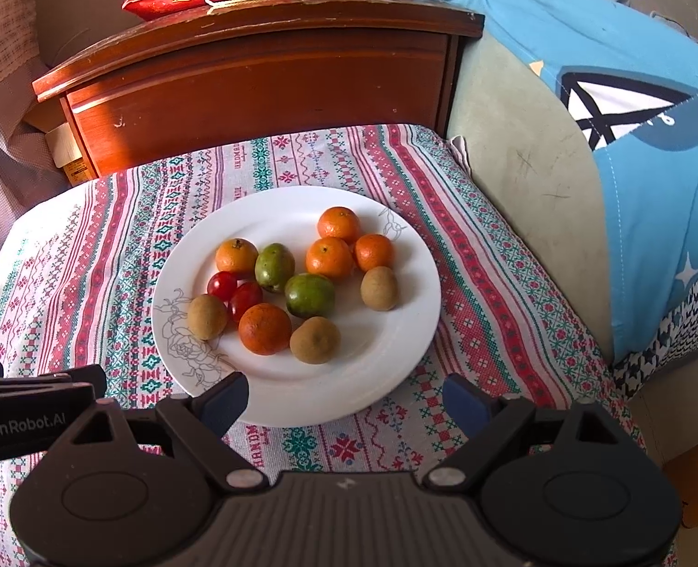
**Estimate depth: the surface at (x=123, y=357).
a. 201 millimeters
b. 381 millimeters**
a.

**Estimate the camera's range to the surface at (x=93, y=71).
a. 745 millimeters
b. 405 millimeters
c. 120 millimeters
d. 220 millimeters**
d.

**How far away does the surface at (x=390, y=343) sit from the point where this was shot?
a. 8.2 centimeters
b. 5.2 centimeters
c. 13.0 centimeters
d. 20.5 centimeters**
d.

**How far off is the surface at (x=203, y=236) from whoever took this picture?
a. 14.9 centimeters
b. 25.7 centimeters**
b.

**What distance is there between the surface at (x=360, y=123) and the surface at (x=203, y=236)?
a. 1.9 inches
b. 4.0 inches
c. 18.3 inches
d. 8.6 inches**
d.

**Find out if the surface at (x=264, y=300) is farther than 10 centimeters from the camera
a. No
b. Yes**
b.

